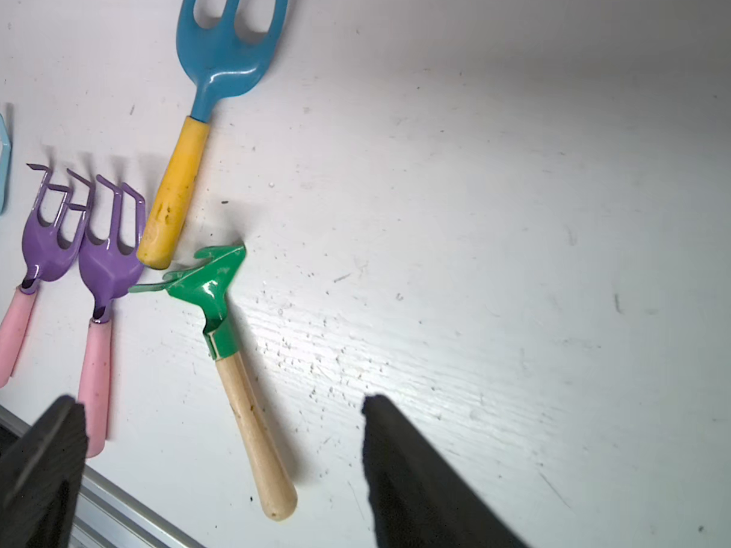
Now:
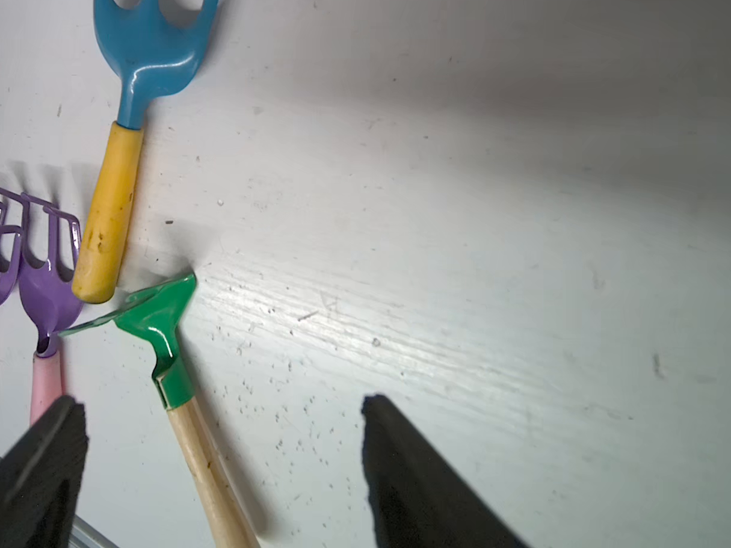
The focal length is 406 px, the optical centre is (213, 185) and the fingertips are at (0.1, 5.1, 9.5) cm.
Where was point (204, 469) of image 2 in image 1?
[247, 411]
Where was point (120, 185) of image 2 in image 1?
[188, 167]
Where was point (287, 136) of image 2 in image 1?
[331, 131]
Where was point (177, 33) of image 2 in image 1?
[246, 48]
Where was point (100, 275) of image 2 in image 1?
[164, 244]
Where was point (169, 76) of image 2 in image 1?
[238, 81]
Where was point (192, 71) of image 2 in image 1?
[257, 78]
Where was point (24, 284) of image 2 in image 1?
[84, 259]
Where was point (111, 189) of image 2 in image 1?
[181, 170]
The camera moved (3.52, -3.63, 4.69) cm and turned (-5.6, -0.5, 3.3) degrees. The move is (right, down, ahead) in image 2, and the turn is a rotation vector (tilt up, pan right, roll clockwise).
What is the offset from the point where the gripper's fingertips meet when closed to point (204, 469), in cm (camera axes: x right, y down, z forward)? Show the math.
Same point in image 1: (247, 411)
Lens distortion: small
Corrected for the turn = (247, 411) rotated by (5.6, 0.5, -3.3) degrees = (260, 359)
Shift in y = 359 − 469 = -110 px
Pixels from centre = 359 − 185 = 174 px
Depth = (focal length × move down − pixels from centre × move ahead) / shift = (406 × (-3.63) − 174 × 4.69) / (-110) = (-1473.78 − 816.06) / (-110) = -2289.84 / (-110) = 20.8 cm
Right of the camera ≈ -0.5 cm
Down from the camera ≈ 13.6 cm
Offset = (right, down, depth) − fingertips = (-0.5, 13.6, 20.8) − (0.1, 5.1, 9.5) = (-0.6, 8.5, 11.3) cm
Would closing now pinch that exact spot? no
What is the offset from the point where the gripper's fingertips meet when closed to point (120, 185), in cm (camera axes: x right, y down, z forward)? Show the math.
Same point in image 1: (188, 167)
Lens distortion: small
Corrected for the turn = (188, 167) rotated by (5.6, 0.5, -3.3) degrees = (189, 128)
Shift in x = 189 − 120 = 69 px
Pixels from centre = 189 − 213 = -24 px
Depth = (focal length × move right − pixels from centre × move ahead) / shift = (406 × 3.52 − (-24) × 4.69) / 69 = (1429.12 − (-112.56)) / 69 = 1541.68 / 69 = 22.3 cm
Right of the camera = (x − centre x) × depth / focal length = (120 − 213) × 22.3 / 406 = -5.1 cm
Down from the camera = (y − centre y) × depth / focal length = (185 − 185) × 22.3 / 406 = 0.0 cm
Offset = (right, down, depth) − fingertips = (-5.1, 0.0, 22.3) − (0.1, 5.1, 9.5) = (-5.2, -5.1, 12.8) cm
Would closing now pinch that exact spot? no
